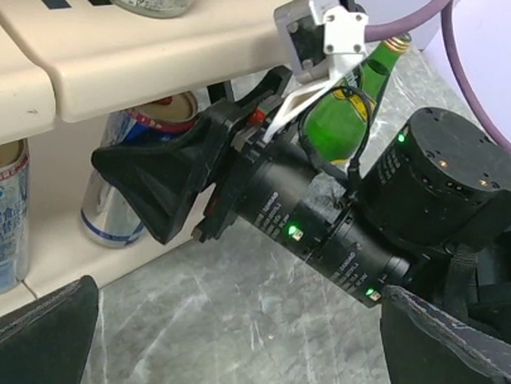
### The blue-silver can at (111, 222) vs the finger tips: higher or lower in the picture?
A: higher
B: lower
A: higher

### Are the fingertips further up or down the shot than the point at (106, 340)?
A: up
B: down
A: up

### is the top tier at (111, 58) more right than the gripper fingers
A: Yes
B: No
B: No

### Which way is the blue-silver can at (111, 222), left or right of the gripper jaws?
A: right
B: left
B: left

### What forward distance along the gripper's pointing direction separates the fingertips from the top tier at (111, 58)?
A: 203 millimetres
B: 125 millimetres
B: 125 millimetres

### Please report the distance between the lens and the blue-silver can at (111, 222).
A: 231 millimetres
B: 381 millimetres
B: 381 millimetres

